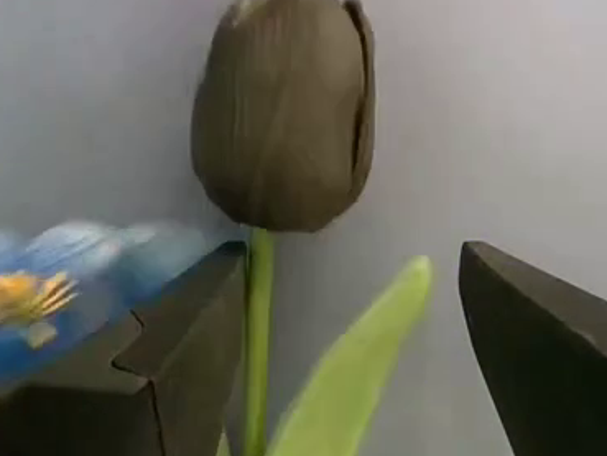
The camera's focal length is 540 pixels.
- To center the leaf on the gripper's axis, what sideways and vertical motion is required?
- 0.1 cm to the left / 2.5 cm down.
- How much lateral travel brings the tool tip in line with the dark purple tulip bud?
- 1.6 cm to the left.
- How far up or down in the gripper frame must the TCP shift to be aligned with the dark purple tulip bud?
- 3.6 cm up.
